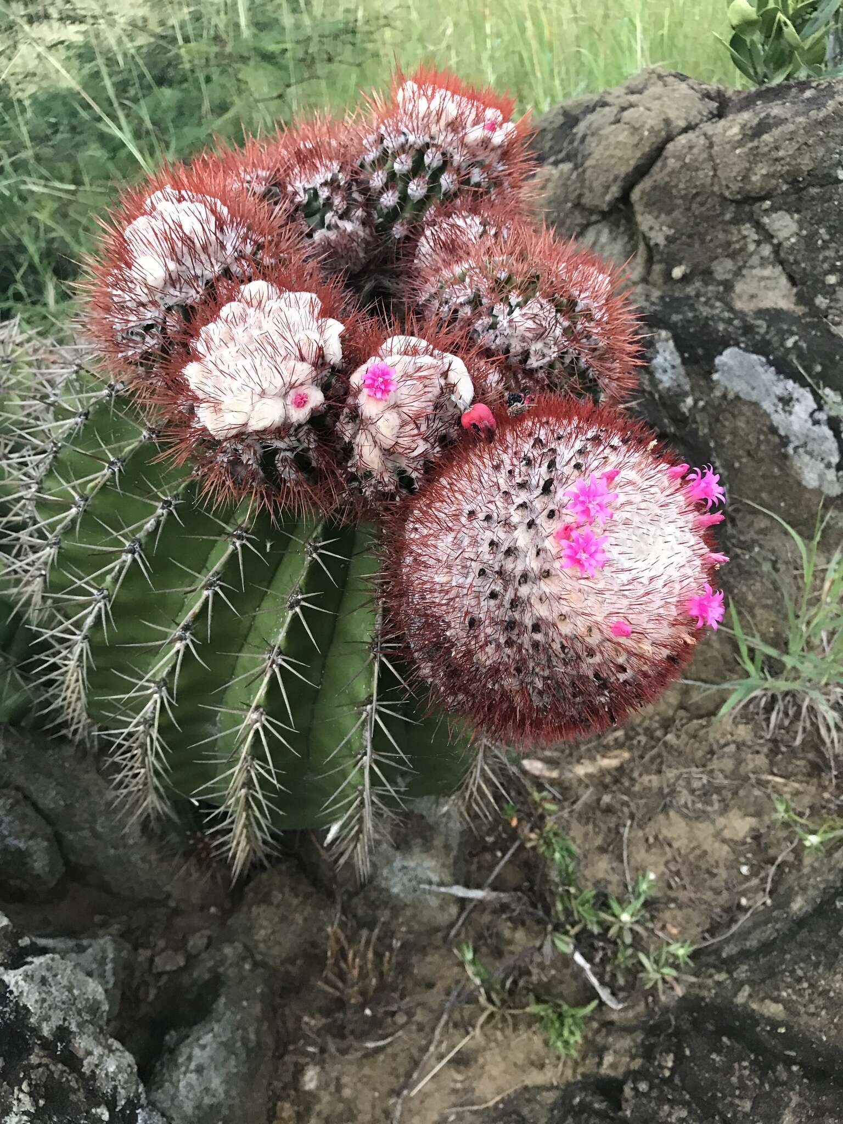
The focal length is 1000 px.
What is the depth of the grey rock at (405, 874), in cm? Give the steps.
Opposite edges: (416, 800), (416, 938)
Actual size ≈ 6.7 cm
Size in the image = 938 - 800 = 138 px
Depth = focal length · actual size / size in the image = 1000 · 6.7 / 138 = 48.6 cm
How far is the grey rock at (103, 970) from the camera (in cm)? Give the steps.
Opposite edges: (34, 936), (114, 1019)
Actual size ≈ 5.0 cm
Size in the image = √((114 - 34)² + (1019 - 936)²) = 115 px
Depth = focal length · actual size / size in the image = 1000 · 5.0 / 115 = 43.5 cm
